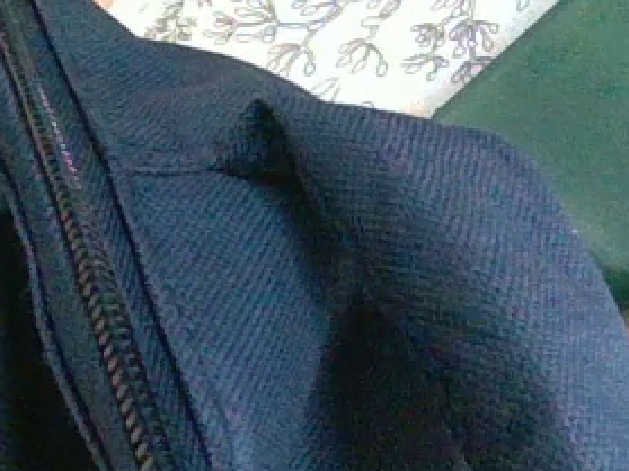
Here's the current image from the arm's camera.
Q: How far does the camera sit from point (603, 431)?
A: 91mm
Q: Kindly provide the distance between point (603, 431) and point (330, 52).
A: 218mm
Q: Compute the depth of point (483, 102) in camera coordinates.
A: 249mm
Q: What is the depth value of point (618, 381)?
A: 97mm
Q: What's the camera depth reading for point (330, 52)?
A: 293mm
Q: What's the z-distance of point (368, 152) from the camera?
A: 105mm
